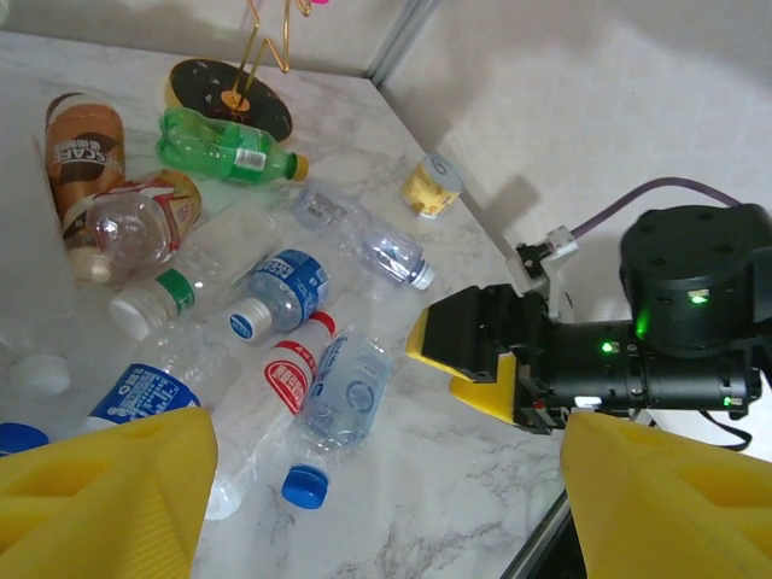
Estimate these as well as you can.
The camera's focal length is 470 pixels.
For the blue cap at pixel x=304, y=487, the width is 1.2 in.
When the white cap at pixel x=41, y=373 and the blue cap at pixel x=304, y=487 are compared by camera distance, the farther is the blue cap.
